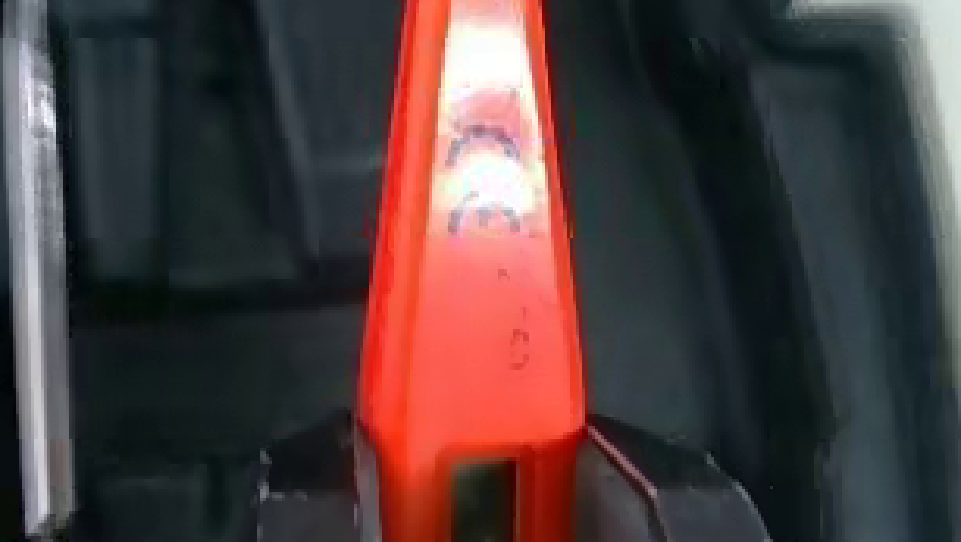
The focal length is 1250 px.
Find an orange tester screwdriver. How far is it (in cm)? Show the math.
Location: (471, 343)
Opposite edges: (364, 363), (580, 363)
Size in pixels = 580 - 364 = 216 px
True size ≈ 1.6 cm
Distance = focal length · true size / size in pixels = 1250 · 1.6 / 216 = 9.3 cm
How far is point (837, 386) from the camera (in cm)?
13.7
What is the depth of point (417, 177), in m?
0.094
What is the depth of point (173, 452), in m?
0.139
